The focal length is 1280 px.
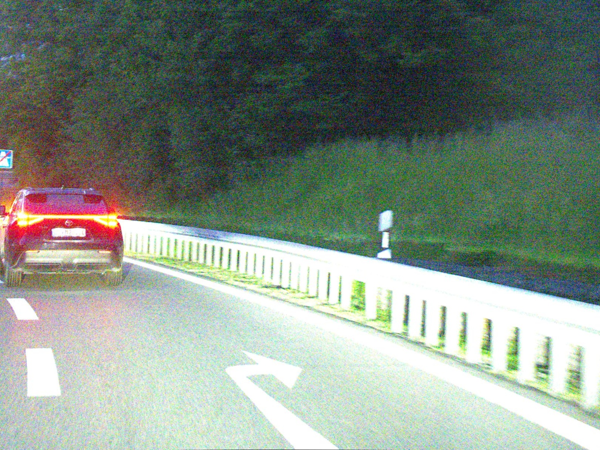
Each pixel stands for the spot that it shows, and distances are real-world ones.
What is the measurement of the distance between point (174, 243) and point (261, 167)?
3354 millimetres

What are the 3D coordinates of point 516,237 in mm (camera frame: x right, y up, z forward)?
(2625, -156, 15662)

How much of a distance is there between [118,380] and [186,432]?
2507 millimetres

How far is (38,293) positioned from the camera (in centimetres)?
1953

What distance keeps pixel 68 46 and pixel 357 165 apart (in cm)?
4326

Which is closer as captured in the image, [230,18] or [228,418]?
[228,418]

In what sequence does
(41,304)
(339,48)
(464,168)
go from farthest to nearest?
(339,48), (464,168), (41,304)

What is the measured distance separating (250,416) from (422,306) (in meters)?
4.80

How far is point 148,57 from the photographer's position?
3917 centimetres

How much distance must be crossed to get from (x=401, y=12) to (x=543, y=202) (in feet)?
54.2

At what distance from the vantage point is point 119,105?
43.9 meters

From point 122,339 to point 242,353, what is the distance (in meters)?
1.81

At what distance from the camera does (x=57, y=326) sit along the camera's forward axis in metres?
15.0

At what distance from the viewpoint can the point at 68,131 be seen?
6678 centimetres

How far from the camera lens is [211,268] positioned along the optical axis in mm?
25507

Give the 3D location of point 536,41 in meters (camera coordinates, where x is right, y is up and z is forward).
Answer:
(6.33, 4.88, 34.52)

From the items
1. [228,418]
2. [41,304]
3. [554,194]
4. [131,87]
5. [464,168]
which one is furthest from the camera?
[131,87]

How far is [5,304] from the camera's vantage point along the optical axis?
57.8ft

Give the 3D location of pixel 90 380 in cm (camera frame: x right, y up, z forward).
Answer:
(-174, -129, 1068)

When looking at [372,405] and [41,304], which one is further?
[41,304]

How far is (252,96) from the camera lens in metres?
34.4

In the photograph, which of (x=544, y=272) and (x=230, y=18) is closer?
(x=544, y=272)

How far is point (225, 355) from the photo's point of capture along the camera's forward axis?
487 inches
